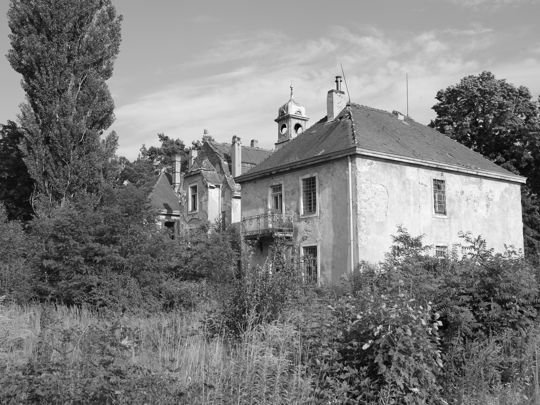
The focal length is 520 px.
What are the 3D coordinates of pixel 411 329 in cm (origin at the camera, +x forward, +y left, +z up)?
(672, -182, -164)

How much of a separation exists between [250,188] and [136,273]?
9.08 meters

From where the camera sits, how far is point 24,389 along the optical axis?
6132 millimetres

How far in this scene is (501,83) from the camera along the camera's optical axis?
102ft

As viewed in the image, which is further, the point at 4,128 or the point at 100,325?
the point at 4,128

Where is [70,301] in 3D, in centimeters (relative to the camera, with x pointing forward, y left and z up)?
(1622, 612, -304)

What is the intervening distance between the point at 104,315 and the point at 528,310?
971 centimetres

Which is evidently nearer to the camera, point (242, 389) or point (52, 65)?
point (242, 389)

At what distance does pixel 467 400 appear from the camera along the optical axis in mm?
7208

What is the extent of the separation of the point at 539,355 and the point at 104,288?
38.1 ft

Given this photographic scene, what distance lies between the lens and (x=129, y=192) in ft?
54.8

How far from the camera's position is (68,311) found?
14.5m

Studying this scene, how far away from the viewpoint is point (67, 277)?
16.1 metres

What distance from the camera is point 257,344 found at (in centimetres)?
762

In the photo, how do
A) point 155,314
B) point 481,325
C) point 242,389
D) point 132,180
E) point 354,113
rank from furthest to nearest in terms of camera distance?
point 132,180
point 354,113
point 155,314
point 481,325
point 242,389

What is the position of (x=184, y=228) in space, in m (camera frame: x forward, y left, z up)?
(31.21, 5.08, -1.55)

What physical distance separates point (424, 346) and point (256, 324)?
353 cm

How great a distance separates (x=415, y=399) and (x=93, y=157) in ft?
68.3

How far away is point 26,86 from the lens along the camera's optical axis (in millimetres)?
24305

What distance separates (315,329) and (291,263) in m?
8.36

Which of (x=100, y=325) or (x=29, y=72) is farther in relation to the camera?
(x=29, y=72)

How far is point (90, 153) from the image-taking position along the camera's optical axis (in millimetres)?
24290

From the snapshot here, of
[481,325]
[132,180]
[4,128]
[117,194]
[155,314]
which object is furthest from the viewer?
[132,180]
